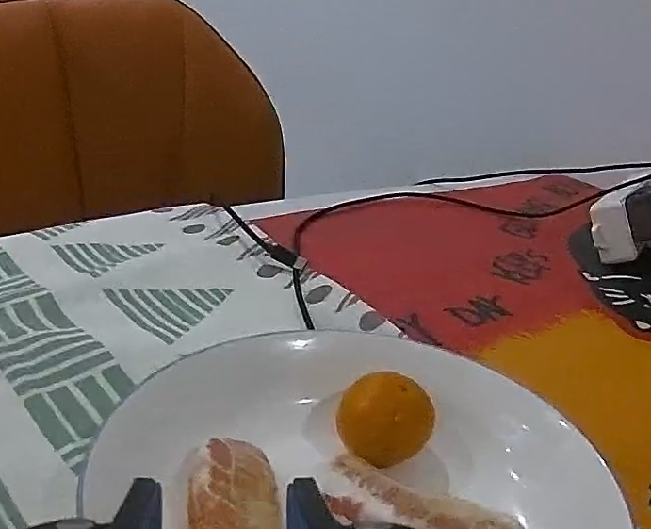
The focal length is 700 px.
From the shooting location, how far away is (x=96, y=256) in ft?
1.51

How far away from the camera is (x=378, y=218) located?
603 mm

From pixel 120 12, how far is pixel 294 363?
24.34 inches

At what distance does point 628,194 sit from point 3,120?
608mm

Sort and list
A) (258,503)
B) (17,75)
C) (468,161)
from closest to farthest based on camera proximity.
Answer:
(258,503), (17,75), (468,161)

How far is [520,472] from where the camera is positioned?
11.30 inches

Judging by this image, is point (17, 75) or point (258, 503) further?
point (17, 75)

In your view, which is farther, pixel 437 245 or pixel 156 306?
pixel 437 245

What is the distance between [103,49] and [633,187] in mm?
584

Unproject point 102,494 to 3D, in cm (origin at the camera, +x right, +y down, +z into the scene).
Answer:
(-7.5, 7.8, 22.1)

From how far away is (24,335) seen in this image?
0.35 m

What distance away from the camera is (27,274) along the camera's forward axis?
42.5cm

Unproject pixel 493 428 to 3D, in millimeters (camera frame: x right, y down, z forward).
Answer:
(77, 72, 304)

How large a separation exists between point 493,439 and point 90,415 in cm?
18.6

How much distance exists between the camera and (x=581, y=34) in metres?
0.81

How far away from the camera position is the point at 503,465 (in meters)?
0.29

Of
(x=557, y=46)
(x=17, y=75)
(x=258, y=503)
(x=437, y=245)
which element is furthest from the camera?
(x=557, y=46)

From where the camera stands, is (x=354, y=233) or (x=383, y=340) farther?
(x=354, y=233)

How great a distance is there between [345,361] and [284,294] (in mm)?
121

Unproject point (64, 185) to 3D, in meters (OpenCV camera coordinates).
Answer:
(-0.288, -0.092, 0.742)

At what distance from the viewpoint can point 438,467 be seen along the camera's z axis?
11.84 inches

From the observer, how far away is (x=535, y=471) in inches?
11.16

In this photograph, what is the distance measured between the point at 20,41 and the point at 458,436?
0.63 metres
